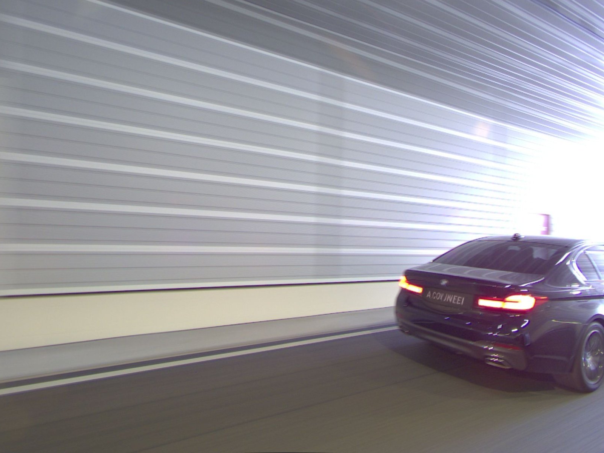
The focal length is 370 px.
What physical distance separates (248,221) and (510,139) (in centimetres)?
737

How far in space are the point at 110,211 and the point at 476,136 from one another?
7901 mm

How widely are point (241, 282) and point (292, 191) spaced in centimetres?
165

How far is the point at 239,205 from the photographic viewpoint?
5.66m

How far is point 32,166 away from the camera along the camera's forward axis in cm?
428

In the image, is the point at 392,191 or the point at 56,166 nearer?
the point at 56,166

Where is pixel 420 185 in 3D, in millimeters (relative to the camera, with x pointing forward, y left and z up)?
(7751, -2443, 813)

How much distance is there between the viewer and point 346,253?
22.2ft

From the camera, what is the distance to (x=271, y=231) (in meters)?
5.94

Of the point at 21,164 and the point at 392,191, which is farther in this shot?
the point at 392,191

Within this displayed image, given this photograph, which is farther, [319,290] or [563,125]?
[563,125]

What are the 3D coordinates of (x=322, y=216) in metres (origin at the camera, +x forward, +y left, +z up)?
(6.47, -0.36, 0.17)

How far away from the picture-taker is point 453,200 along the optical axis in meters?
8.30

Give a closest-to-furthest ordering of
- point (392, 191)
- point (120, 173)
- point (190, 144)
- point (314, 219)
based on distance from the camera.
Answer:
1. point (120, 173)
2. point (190, 144)
3. point (314, 219)
4. point (392, 191)

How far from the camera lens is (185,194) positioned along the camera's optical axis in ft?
17.1

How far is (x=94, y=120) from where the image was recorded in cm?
465

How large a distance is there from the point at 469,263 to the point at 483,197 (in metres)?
5.85

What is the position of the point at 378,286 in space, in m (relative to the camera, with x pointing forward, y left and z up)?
(3.83, -0.78, -0.59)

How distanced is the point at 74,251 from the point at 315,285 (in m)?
3.63

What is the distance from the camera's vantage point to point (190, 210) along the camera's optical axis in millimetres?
5261

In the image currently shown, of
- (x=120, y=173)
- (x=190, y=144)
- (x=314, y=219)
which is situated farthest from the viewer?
(x=314, y=219)

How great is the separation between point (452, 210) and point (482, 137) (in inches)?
79.0

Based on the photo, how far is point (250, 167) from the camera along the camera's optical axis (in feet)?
19.0
